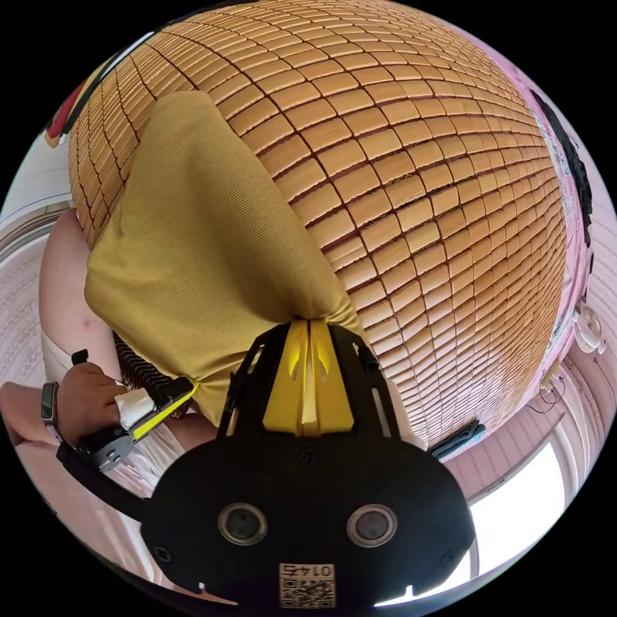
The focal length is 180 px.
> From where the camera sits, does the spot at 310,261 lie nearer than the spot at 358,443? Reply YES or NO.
NO
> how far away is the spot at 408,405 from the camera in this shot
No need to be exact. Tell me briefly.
I'd estimate 255 millimeters.
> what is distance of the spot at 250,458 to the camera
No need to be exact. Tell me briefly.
Its depth is about 42 millimeters.
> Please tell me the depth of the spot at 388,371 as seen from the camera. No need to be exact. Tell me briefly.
About 214 millimeters.
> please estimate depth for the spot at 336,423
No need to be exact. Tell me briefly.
It's roughly 57 millimeters from the lens.
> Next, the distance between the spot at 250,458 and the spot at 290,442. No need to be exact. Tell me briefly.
Just about 13 millimeters.
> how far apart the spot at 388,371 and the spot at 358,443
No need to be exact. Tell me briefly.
About 192 millimeters, straight-line.
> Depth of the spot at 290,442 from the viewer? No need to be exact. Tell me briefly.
Roughly 47 millimeters.
